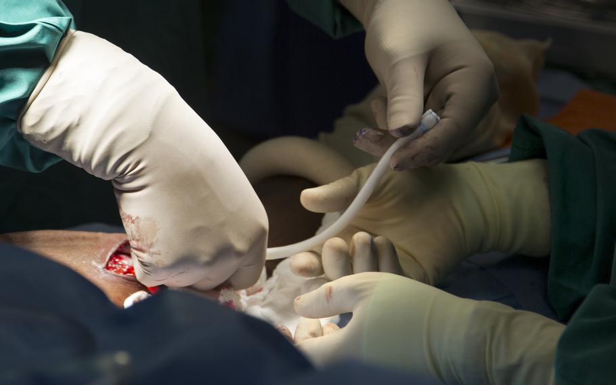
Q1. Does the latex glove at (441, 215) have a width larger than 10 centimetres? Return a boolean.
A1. False

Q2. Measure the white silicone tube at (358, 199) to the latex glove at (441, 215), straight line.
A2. 8.4 centimetres

